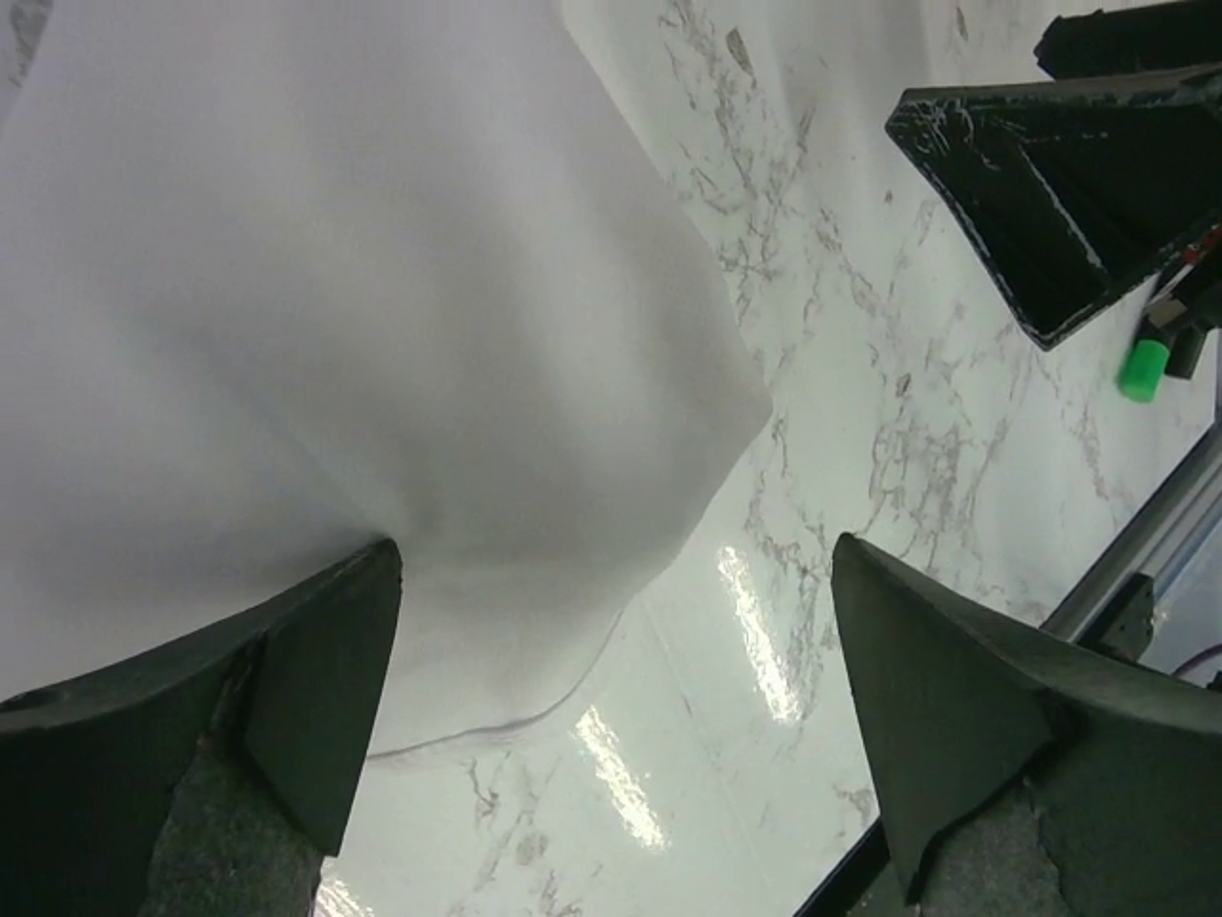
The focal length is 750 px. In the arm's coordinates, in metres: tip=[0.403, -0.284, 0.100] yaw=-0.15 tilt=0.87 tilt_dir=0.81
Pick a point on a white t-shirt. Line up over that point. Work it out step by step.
White t-shirt: at (342, 287)
Spot straight below the gripper: (465, 484)
Offset right in the picture ≈ -0.029 m
Offset up in the picture ≈ 0.054 m
Picture right, in the arm's axes = (cos(yaw), sin(yaw)) = (cos(-0.15), sin(-0.15)) = (0.989, -0.149)
Picture up, in the arm's axes = (-sin(yaw), cos(yaw)) = (0.149, 0.989)
Move = offset right × picture right + offset up × picture up = -0.029 × (0.989, -0.149) + 0.054 × (0.149, 0.989) = (-0.021, 0.058) m
New position = tip + move = (0.403, -0.284) + (-0.021, 0.058) = (0.382, -0.226) m
Distance to move = √((-0.021)² + 0.058²) = 0.062 m
Already lined up (within 0.02 m)? 0.062 ≥ 0.02, so no
